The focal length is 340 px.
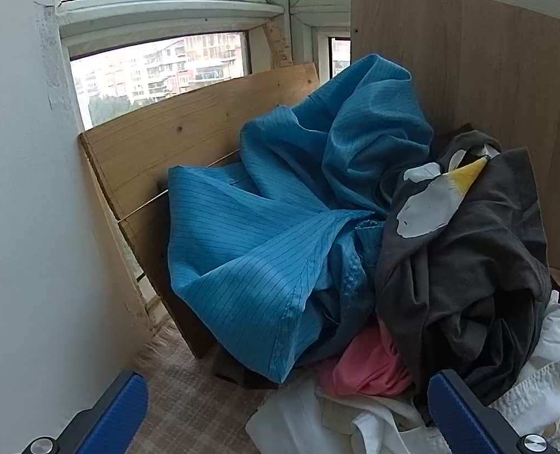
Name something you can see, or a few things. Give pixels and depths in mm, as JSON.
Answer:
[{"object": "dark grey garment", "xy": [464, 274], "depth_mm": 221}, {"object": "blue striped garment", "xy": [283, 241], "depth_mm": 270}]

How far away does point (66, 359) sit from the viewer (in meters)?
0.27

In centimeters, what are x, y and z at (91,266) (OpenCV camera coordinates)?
(-18.3, 3.3, 29.3)

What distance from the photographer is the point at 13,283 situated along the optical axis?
21.5 centimetres

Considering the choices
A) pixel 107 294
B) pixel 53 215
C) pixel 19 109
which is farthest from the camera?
pixel 107 294

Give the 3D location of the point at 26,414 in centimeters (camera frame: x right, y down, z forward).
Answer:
(-24.8, 16.8, 22.0)

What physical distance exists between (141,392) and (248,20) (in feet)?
1.75

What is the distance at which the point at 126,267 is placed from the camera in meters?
0.34

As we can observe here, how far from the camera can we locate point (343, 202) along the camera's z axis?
0.38 m

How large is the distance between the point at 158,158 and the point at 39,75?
0.15 meters

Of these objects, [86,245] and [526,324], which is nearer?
[526,324]

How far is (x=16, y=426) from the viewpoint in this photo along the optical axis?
0.680ft

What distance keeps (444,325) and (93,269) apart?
1.025ft

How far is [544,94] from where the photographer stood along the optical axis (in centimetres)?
36.0

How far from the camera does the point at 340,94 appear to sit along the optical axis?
0.38 m

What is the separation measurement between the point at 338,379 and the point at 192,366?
183 mm

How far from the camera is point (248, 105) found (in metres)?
0.43

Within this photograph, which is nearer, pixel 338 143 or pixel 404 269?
pixel 404 269
